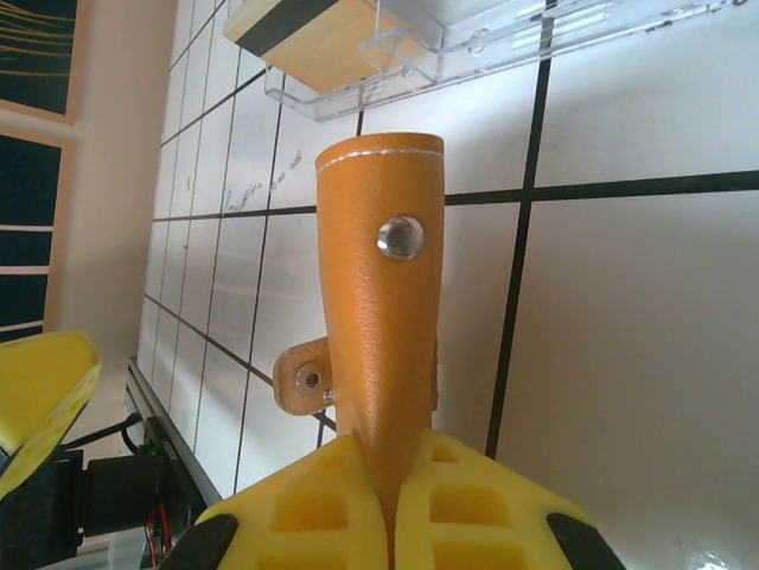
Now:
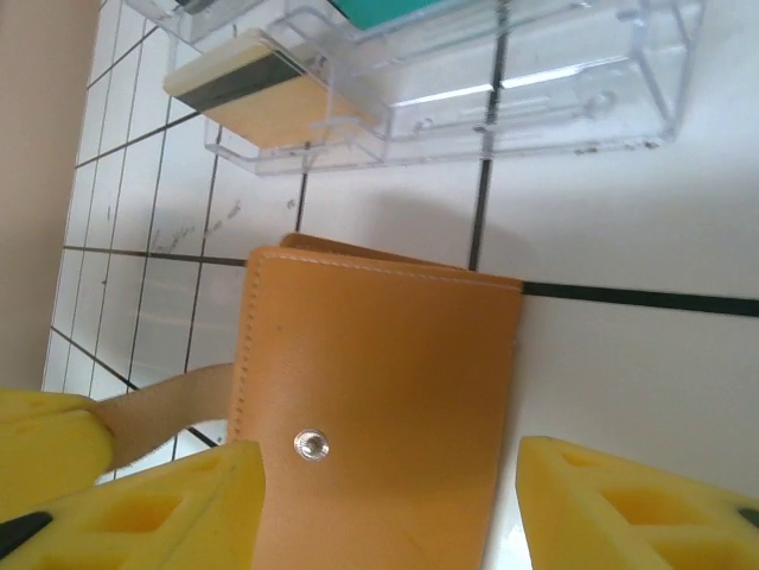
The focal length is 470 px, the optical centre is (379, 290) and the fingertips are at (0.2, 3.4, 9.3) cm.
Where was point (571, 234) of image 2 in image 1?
[638, 126]
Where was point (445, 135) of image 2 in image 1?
[501, 36]
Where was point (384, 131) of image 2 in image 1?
[439, 46]
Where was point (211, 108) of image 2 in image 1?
[268, 51]
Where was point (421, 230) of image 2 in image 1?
[476, 151]
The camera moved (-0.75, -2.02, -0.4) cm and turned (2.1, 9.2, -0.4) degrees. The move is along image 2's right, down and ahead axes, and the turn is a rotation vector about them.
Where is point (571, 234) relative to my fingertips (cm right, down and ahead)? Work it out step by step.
Match in image 1: (638, 126)
Lens distortion: small
With the camera's turn undone = (638, 126) rotated by (-2.1, -9.2, 0.4) degrees = (546, 157)
Parallax in y = 157 - 234 = -77 px
Pixels from centre = 157 - 290 = -133 px
Depth = (focal length * move down - pixels from centre * move ahead) / parallax = (470 * (-2.02) - (-133) * (-0.4)) / (-77) = (-949.4 - 53.2) / (-77) = -1002.6 / (-77) = 13.0 cm
Right of the camera = (x - centre x) * depth / focal length = (571 - 379) * 13.0 / 470 = 5.3 cm
Down from the camera = (y - centre y) * depth / focal length = (234 - 290) * 13.0 / 470 = -1.5 cm
From the fingertips = (right, down, depth) - fingertips = (5.3, -1.5, 13.0) - (0.2, 3.4, 9.3) = (5.1, -4.9, 3.7) cm
Between the fingers? no
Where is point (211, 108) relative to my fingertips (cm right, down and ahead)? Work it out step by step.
Match in image 1: (268, 51)
Lens distortion: small
With the camera's turn undone = (268, 51) rotated by (-2.1, -9.2, 0.4) degrees = (189, 59)
Parallax in y = 59 - 108 = -49 px
Pixels from centre = 59 - 290 = -231 px
Depth = (focal length * move down - pixels from centre * move ahead) / parallax = (470 * (-2.02) - (-231) * (-0.4)) / (-49) = (-949.4 - 92.4) / (-49) = -1041.8 / (-49) = 21.3 cm
Right of the camera = (x - centre x) * depth / focal length = (211 - 379) * 21.3 / 470 = -7.6 cm
Down from the camera = (y - centre y) * depth / focal length = (108 - 290) * 21.3 / 470 = -8.2 cm
From the fingertips = (right, down, depth) - fingertips = (-7.6, -8.2, 21.3) - (0.2, 3.4, 9.3) = (-7.8, -11.6, 12.0) cm
Between the fingers? no
